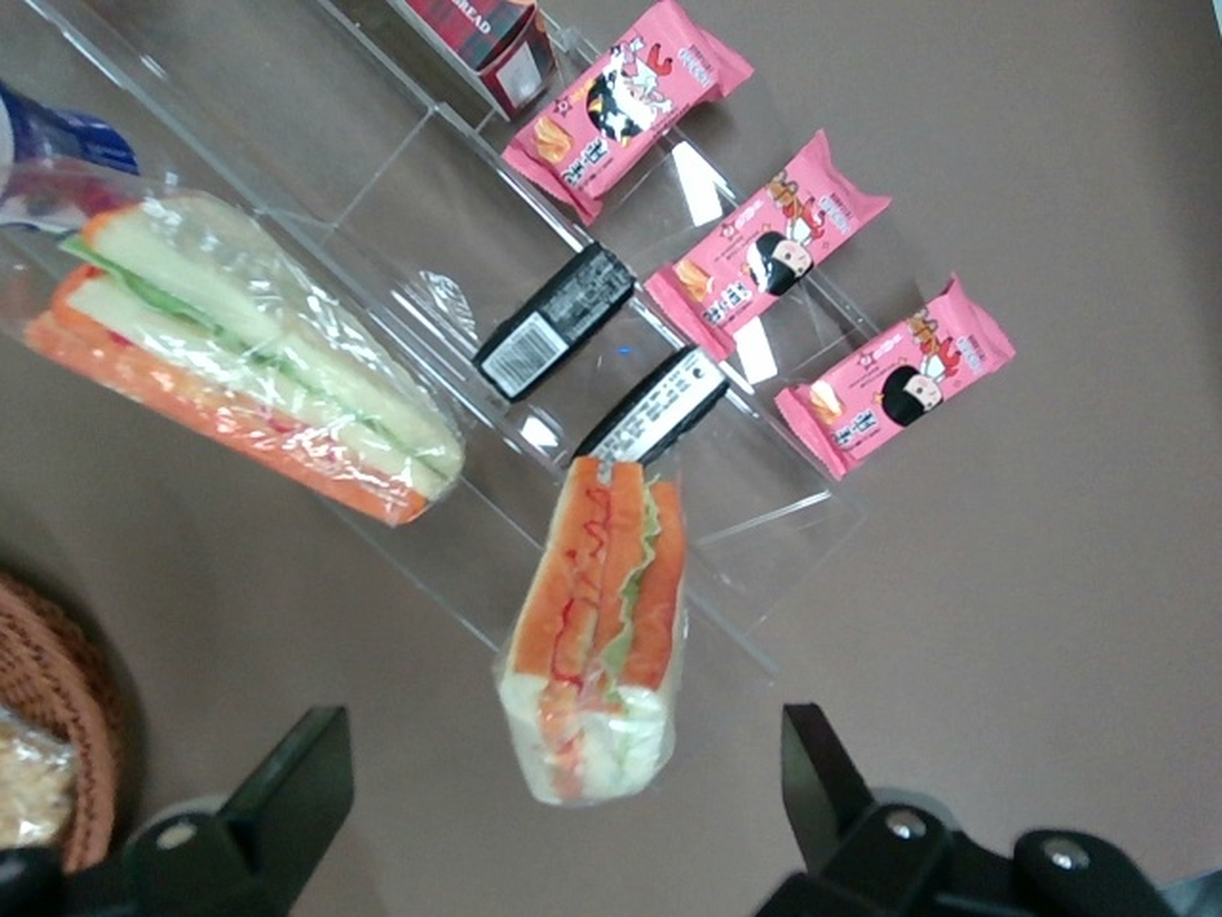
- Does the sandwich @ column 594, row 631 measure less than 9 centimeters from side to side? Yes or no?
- Yes.
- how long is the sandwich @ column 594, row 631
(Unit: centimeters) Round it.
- I'd put the sandwich @ column 594, row 631 at 13 centimeters.
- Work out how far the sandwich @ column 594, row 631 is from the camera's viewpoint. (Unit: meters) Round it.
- I'd say 0.22 meters.
